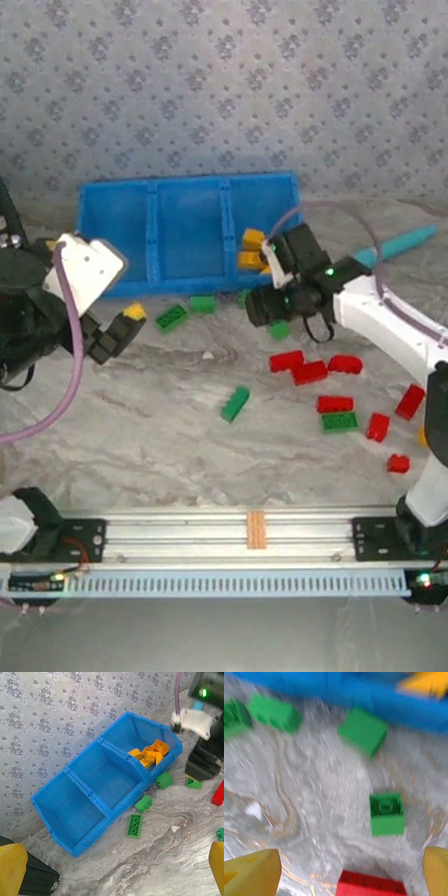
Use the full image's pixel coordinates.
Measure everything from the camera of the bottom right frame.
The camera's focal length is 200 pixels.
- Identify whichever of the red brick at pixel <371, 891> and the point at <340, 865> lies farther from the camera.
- The point at <340, 865>.
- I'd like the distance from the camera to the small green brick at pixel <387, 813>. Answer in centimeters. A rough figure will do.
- 19cm.
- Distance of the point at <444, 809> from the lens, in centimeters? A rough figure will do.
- 20cm.
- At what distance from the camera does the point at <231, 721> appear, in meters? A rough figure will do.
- 0.23m.
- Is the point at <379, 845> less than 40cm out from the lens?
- Yes.
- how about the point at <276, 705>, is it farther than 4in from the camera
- Yes.
